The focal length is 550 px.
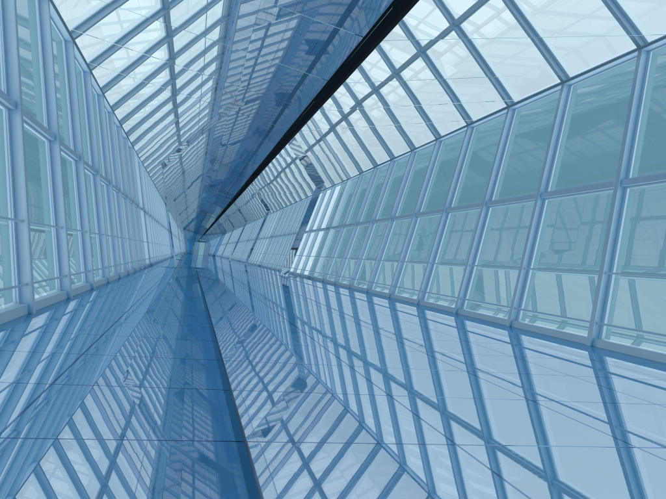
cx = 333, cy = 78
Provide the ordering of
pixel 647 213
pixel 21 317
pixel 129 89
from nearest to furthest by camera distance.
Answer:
1. pixel 21 317
2. pixel 129 89
3. pixel 647 213

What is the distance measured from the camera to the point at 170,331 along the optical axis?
5.48 m

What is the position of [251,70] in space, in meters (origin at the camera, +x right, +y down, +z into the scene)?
(-1.41, -0.13, 9.50)

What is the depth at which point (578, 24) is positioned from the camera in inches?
291

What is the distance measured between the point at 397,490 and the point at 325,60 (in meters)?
6.41

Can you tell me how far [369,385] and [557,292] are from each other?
39314mm

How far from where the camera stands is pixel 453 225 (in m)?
34.2

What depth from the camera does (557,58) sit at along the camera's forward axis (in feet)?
29.4

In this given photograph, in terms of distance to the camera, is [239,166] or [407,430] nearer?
[407,430]

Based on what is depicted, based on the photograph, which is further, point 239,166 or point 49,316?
point 239,166

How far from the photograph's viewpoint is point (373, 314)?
9.15 meters

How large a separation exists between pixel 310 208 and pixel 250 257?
18.2 meters

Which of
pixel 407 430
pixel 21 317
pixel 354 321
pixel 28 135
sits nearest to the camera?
pixel 407 430

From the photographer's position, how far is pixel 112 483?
190cm

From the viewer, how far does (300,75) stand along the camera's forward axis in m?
9.07

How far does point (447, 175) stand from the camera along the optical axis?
3674 centimetres

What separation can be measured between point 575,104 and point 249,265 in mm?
29474

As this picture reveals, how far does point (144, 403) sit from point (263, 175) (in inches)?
700

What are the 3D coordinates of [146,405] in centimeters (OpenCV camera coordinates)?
(-97, 170, 285)

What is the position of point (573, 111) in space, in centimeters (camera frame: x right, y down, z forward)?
(1982, 275, 4541)

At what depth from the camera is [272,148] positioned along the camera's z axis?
1498 centimetres

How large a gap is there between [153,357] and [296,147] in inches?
428

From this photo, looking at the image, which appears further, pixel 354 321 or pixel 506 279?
pixel 506 279
